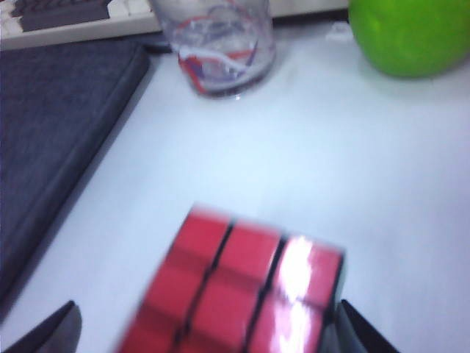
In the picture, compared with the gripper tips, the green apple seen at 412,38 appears higher.
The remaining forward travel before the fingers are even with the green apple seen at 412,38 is 131 mm.
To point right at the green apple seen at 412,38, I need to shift 99 mm to the right and 50 mm up.
